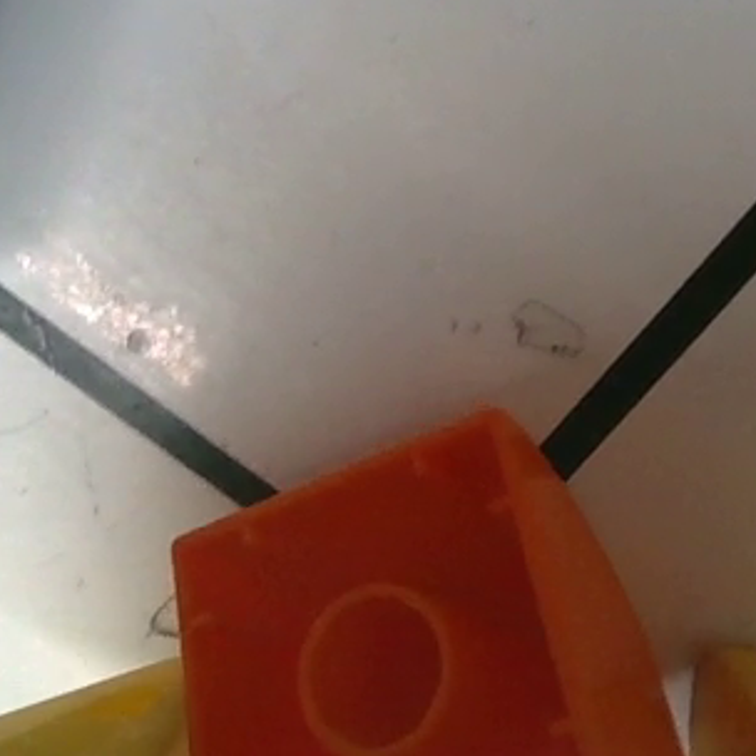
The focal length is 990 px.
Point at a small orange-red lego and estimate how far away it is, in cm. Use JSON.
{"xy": [426, 702], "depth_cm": 7.4}
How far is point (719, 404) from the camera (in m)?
0.084
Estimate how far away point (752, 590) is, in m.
0.088
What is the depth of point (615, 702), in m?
0.074
